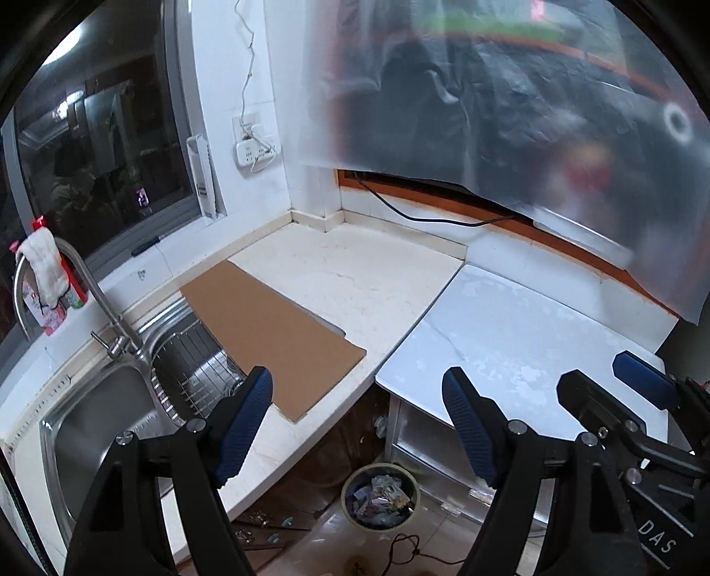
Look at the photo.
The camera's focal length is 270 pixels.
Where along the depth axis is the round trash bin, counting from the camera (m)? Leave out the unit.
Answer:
0.743
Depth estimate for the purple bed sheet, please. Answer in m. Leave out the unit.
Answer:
Purple bed sheet not visible.
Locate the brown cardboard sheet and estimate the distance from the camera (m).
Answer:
275,328, 0.496 metres
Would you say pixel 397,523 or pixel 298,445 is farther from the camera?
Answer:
pixel 397,523
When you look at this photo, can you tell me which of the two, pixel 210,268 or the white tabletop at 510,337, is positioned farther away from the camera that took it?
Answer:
pixel 210,268
